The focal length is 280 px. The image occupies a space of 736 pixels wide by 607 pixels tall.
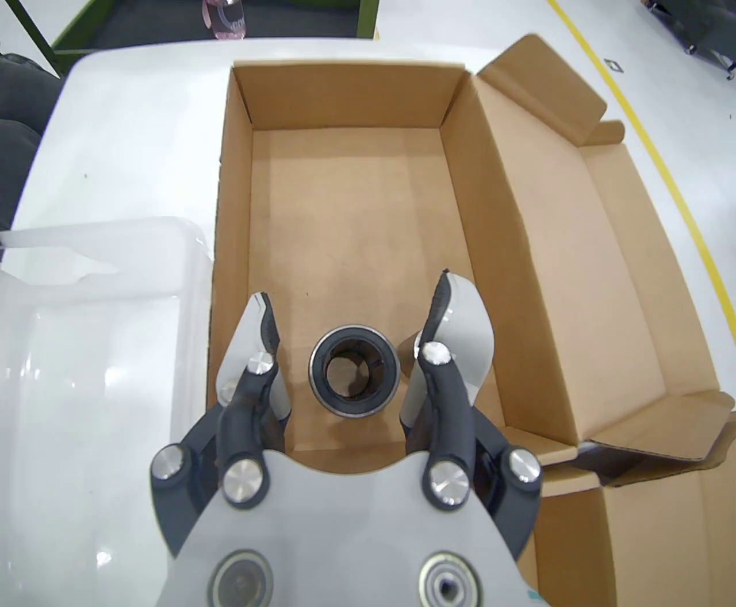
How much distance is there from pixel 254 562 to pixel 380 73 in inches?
12.48

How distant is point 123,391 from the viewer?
206 mm

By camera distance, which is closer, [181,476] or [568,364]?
[181,476]

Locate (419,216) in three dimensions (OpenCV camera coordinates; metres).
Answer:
(0.058, -0.073, 0.267)

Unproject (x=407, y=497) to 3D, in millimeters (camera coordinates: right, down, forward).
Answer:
(10, 43, 55)

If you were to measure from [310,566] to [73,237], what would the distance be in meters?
0.193

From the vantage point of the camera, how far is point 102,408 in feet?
0.658

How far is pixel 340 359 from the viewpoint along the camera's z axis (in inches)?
8.60

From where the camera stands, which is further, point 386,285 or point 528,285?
point 386,285

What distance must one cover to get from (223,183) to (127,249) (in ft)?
0.246

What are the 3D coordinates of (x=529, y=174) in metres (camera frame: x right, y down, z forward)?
(0.144, -0.099, 0.224)

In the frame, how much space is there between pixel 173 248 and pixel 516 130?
0.968 ft

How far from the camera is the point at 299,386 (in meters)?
0.213

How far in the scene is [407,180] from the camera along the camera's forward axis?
27.8cm

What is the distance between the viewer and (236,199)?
0.718 ft

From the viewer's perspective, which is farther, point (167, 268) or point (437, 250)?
point (437, 250)

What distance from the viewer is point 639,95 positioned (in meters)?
1.405

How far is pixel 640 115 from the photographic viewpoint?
134.1 centimetres

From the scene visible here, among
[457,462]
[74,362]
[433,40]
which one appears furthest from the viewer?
[433,40]

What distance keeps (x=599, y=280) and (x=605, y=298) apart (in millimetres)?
16

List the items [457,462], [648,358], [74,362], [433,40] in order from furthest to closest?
[433,40]
[648,358]
[74,362]
[457,462]

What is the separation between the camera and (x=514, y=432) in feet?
0.642

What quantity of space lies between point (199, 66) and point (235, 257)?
284 millimetres
